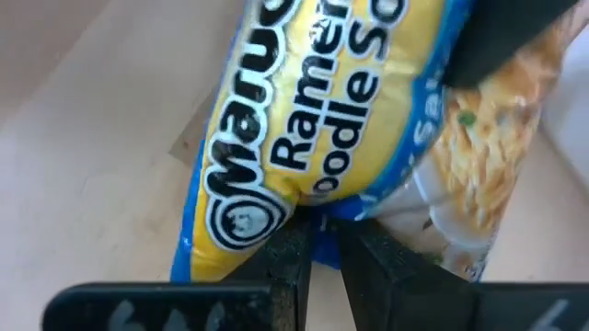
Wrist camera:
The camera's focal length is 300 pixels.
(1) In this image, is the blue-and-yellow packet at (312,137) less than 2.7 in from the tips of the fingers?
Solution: Yes.
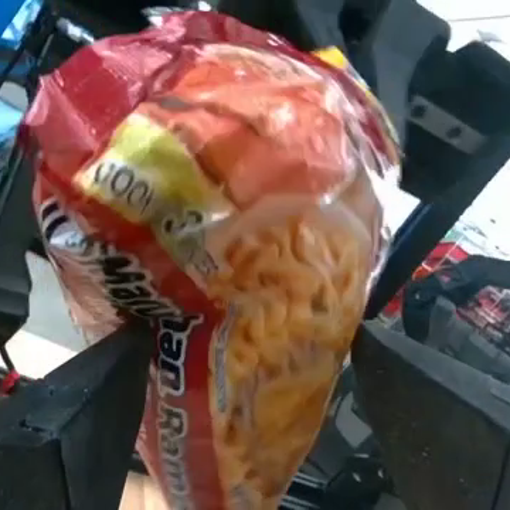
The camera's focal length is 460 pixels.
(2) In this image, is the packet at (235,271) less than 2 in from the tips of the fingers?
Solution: Yes.
